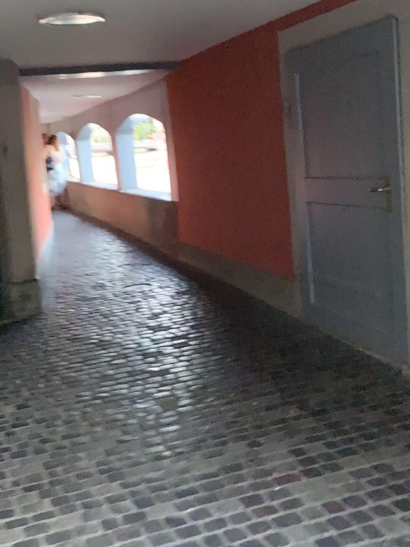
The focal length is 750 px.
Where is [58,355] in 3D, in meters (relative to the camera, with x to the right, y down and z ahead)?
(-0.95, 0.53, 4.92)

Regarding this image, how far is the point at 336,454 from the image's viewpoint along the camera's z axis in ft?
10.6

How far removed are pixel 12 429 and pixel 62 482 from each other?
0.71 metres

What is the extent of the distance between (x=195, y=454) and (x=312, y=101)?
250cm

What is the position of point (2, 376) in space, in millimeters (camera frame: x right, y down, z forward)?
(-1235, 626, 4604)

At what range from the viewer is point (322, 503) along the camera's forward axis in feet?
9.33

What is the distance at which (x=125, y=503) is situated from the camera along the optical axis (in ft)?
9.76

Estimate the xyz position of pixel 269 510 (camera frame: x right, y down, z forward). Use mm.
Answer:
(242, 883, 2836)

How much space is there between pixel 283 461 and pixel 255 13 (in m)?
2.83

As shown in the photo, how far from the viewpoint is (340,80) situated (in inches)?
173

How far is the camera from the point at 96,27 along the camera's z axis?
4.59 metres

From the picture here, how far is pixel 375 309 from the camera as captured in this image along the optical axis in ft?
14.4

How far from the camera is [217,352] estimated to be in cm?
474

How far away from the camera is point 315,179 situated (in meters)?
4.90

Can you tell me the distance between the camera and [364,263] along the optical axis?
14.6 feet
